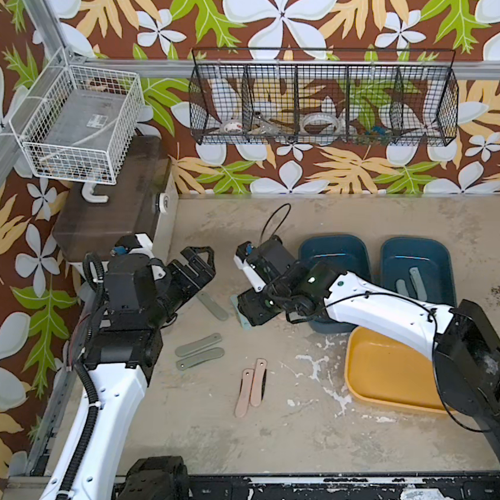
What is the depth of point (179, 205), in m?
1.200
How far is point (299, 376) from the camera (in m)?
0.905
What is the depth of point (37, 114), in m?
0.808
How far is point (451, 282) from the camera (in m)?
0.975
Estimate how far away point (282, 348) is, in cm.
94.7
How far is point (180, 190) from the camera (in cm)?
125.4
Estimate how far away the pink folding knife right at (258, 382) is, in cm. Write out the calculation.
Actual size ~ 10.0 cm
Endpoints: (255, 407), (262, 357)
Apparent size = sqrt((262 - 255)**2 + (407 - 357)**2) = 50 px
Focal length ~ 430 px
Distance = focal length * actual size / apparent size = 430 * 10.0 / 50 = 86.0 cm
